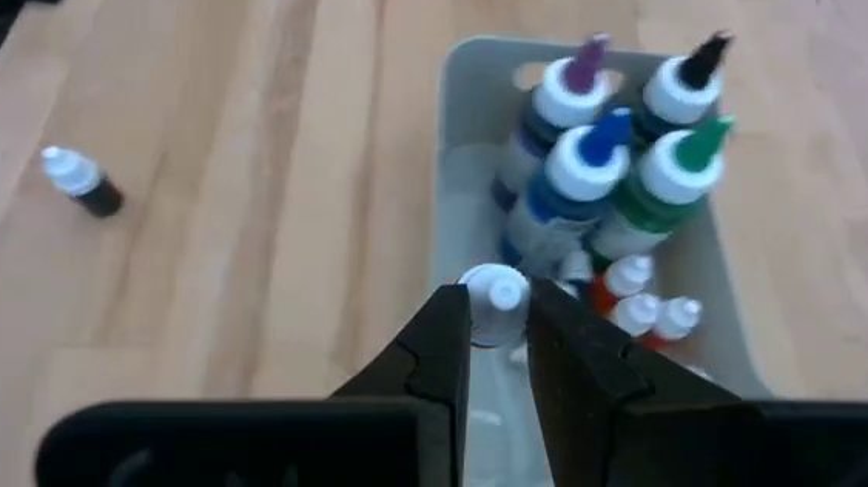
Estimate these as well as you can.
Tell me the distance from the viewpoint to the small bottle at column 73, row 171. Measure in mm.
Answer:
Around 231 mm.
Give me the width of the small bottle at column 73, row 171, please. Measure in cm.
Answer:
That'd be about 1.9 cm.
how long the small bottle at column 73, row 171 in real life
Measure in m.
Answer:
About 0.044 m.
